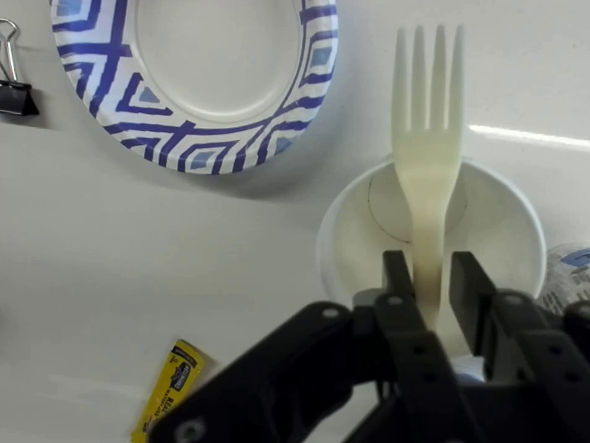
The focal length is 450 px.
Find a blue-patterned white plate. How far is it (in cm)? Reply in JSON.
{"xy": [200, 74], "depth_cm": 26.8}
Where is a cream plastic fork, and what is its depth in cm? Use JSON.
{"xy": [426, 136], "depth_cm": 15.0}
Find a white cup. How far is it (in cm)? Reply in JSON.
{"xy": [503, 210], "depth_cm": 18.2}
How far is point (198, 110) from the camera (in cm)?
27.5
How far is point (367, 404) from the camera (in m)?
0.334
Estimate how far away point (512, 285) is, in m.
0.186
